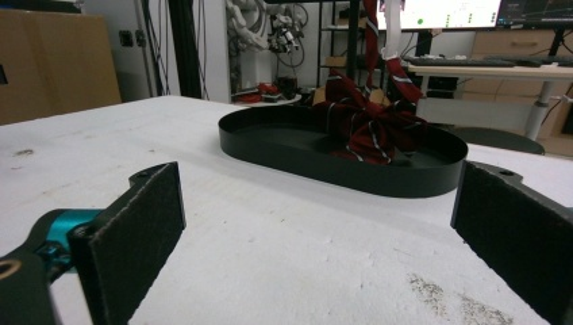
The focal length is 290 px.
**Question:** Can you estimate how far the surface at (x=560, y=19) is from the surface at (x=337, y=169)? Use millimetres. Answer in JSON.
**Answer:** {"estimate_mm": 1768}

**Question:** Check if the surface at (x=427, y=190) is closer to camera than the surface at (x=292, y=230). Answer in JSON.
**Answer:** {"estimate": false}

**Question:** Distance from camera to the surface at (x=250, y=90) minus distance to the surface at (x=337, y=169): what is it? Use millimetres. Answer in JSON.
**Answer:** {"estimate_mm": 2779}

**Question:** What's the distance from my viewpoint to the surface at (x=518, y=77)? Use millimetres. Answer in JSON.
**Answer:** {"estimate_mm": 1182}

**Question:** What's the straight distance from the surface at (x=292, y=230) over to the surface at (x=427, y=190)? Use millimetres. Answer in JSON.
**Answer:** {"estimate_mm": 130}

**Question:** How far is the surface at (x=265, y=83) from where the picture was taken? Use millimetres. Answer in JSON.
**Answer:** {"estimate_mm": 3128}

**Question:** Estimate how far from the lens the surface at (x=560, y=19) is. Use millimetres. Answer in JSON.
**Answer:** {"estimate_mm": 1363}

